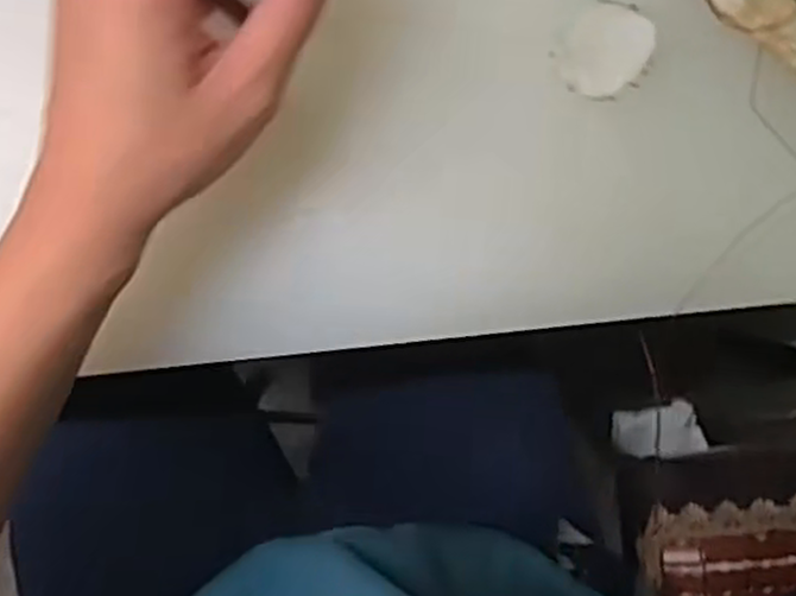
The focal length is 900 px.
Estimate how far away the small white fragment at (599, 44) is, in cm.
42.9
